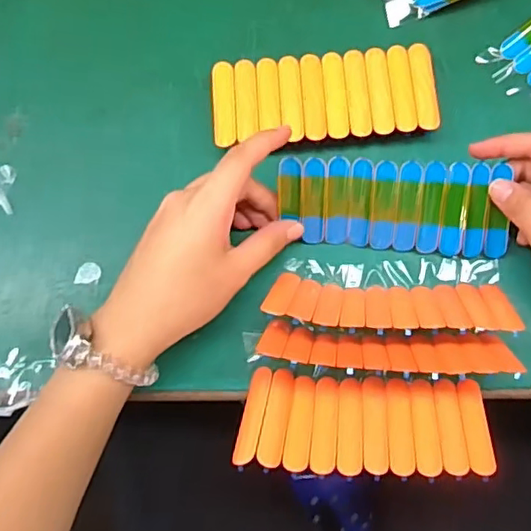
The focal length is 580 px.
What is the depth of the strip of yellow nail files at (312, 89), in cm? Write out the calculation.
Opposite edges: (211, 109), (436, 87)
True span ≈ 15.9 cm
Span in the image = √((436 − 211)² + (109 − 87)²) = 226 px
Distance from the camera = focal length × true span / span in the image = 580 × 15.9 / 226 = 40.8 cm
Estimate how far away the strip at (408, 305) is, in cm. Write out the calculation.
Opposite edges: (263, 299), (518, 314)
True span ≈ 16.0 cm
Span in the image = √((518 − 263)² + (314 − 299)²) = 255 px
Distance from the camera = focal length × true span / span in the image = 580 × 16.0 / 255 = 36.4 cm
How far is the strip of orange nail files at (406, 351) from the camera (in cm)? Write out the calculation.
Opposite edges: (257, 342), (520, 361)
True span ≈ 16.0 cm
Span in the image = √((520 − 257)² + (361 − 342)²) = 264 px
Distance from the camera = focal length × true span / span in the image = 580 × 16.0 / 264 = 35.2 cm
